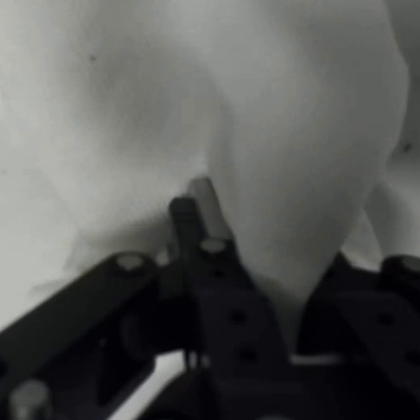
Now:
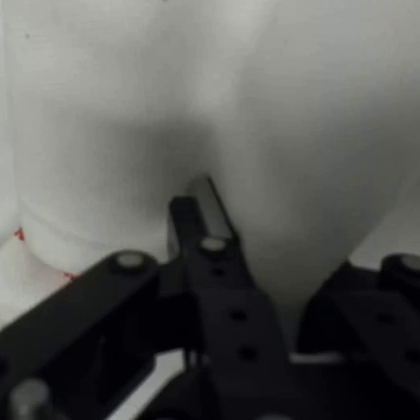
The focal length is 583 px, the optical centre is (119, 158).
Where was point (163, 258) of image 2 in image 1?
moved
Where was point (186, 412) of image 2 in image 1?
on the gripper
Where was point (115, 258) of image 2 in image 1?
on the gripper
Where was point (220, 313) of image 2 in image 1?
on the gripper
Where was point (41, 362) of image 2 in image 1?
on the gripper
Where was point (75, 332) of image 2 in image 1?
on the gripper
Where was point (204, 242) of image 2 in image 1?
on the gripper
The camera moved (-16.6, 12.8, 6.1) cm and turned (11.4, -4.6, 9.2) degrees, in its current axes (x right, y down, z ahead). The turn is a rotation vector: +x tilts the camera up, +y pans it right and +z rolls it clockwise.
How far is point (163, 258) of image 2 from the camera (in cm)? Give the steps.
Same point in image 1: it moved, so can't triangulate
Depth by eye ~ 18.3 cm
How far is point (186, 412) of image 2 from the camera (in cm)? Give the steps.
Same point in image 1: it moves with the camera, so can't triangulate
Depth by eye ~ 8.6 cm
